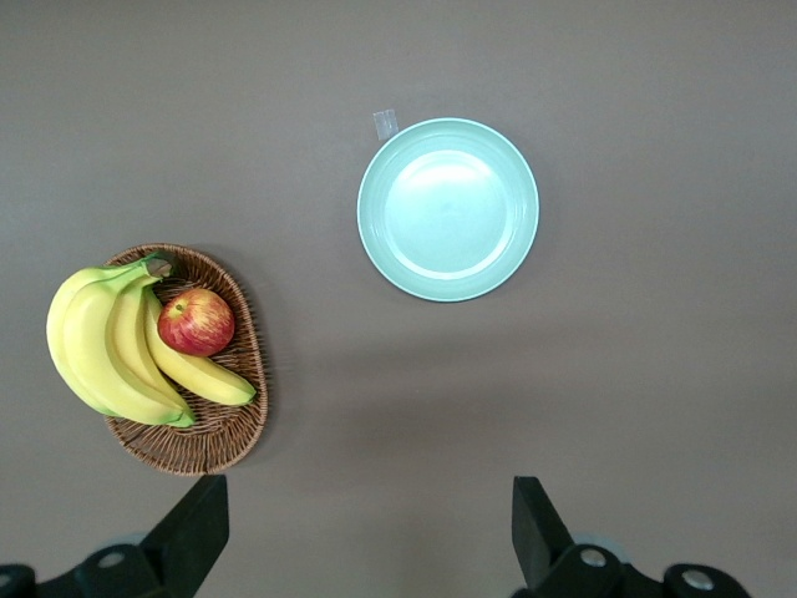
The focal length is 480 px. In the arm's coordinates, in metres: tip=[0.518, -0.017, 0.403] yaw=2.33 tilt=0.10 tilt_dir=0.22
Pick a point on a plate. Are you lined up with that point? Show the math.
Plate: pixel (446, 202)
Going straight down, the gripper lands at: (412, 295)
Error right in the picture ≈ 0.040 m
Error up in the picture ≈ 0.106 m
Picture right, in the arm's axes = (cos(yaw), sin(yaw)) = (cos(2.33), sin(2.33)) = (-0.688, 0.725)
Picture up, in the arm's axes = (-sin(yaw), cos(yaw)) = (-0.725, -0.688)
Move = error right * picture right + error up * picture up = 0.040 * (-0.688, 0.725) + 0.106 * (-0.725, -0.688) = (-0.104, -0.044) m
Target = tip + move = (0.518, -0.017) + (-0.104, -0.044) = (0.414, -0.061) m
Length of the move = sqrt((-0.104)^2 + (-0.044)^2) = 0.113 m
Lined up (within 0.02 m)? 0.113 >= 0.02, so no
